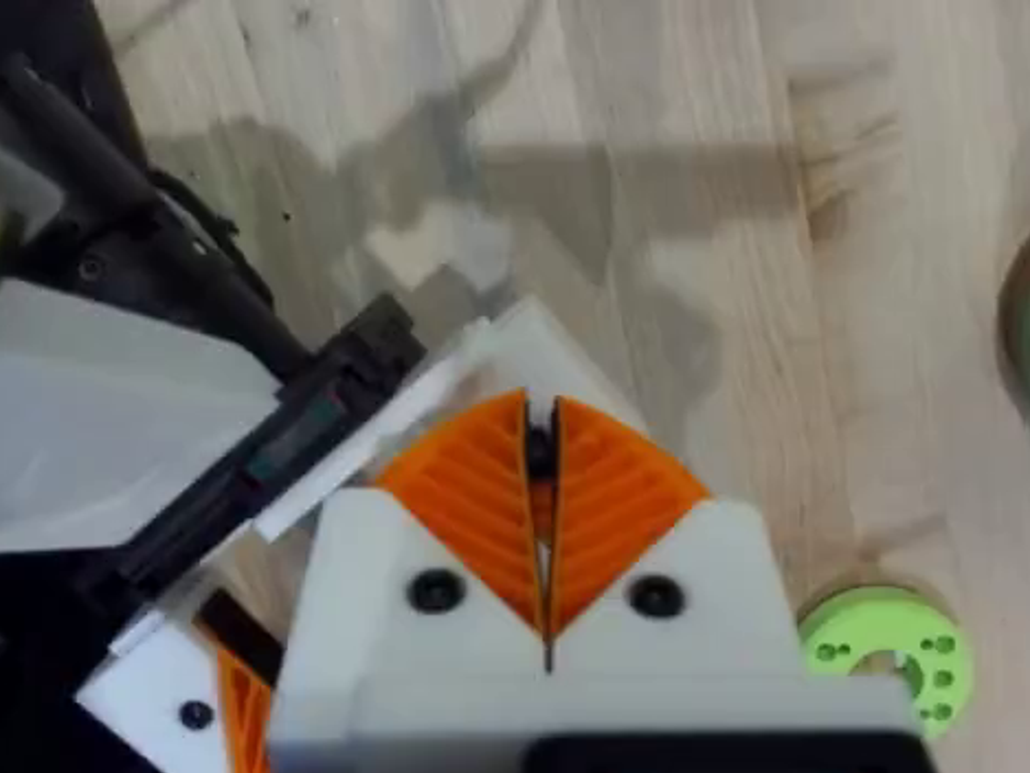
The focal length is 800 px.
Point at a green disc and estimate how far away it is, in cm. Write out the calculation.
Pixel: (875, 622)
Edges: (819, 606), (970, 692)
Apparent size = sqrt((970 - 819)**2 + (692 - 606)**2) = 174 px
Actual size ~ 8.6 cm
Depth = focal length * actual size / apparent size = 800 * 8.6 / 174 = 39.5 cm
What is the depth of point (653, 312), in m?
0.379
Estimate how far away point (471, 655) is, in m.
0.123
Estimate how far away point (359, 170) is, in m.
0.366
